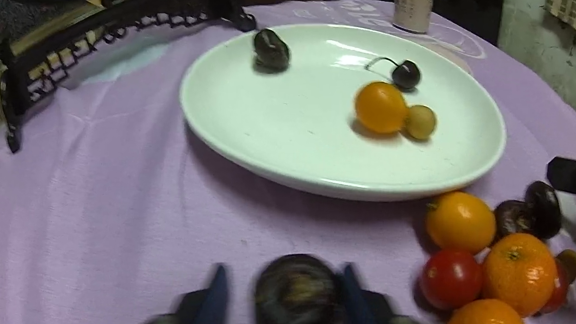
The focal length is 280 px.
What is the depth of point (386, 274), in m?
0.134
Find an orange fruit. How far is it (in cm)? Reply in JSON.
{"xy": [380, 107], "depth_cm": 17.1}
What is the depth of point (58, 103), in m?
0.274
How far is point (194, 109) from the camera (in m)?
0.175
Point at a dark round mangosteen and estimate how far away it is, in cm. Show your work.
Position in the image: (297, 303)
Opposite edges: (253, 306), (337, 298)
Apparent size = √((337 - 253)² + (306 - 298)²) = 84 px
True size ≈ 3.3 cm
Depth = focal length · true size / apparent size = 280 · 3.3 / 84 = 11.0 cm
